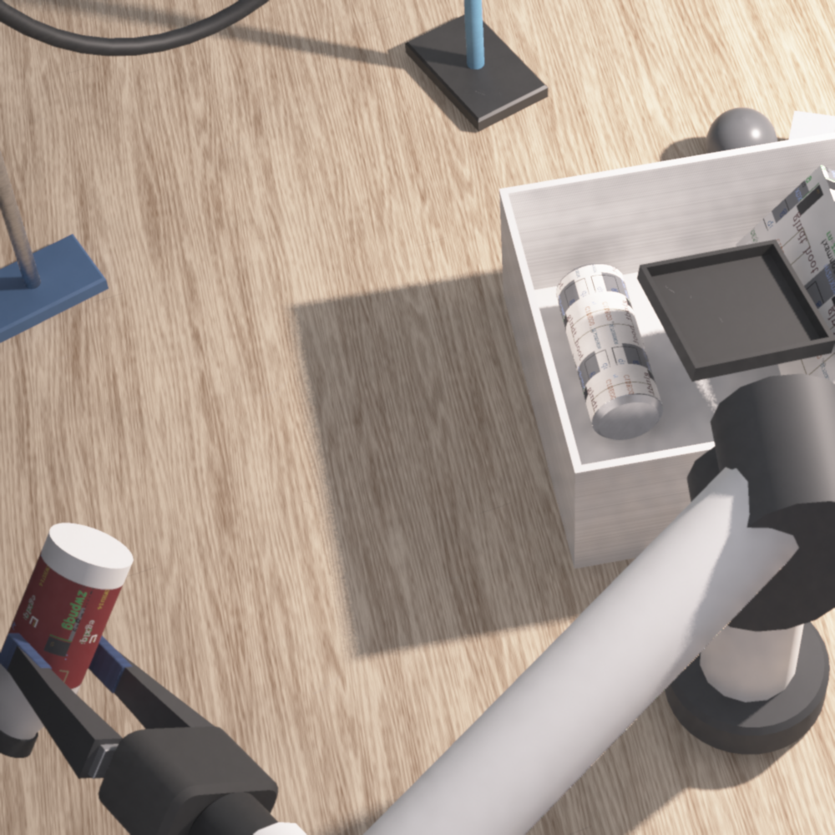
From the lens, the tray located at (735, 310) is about 1.5 metres away.
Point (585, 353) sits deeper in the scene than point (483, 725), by 0.4 metres.
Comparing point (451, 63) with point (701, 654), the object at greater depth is point (451, 63).
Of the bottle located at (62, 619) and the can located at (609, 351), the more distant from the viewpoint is the can.
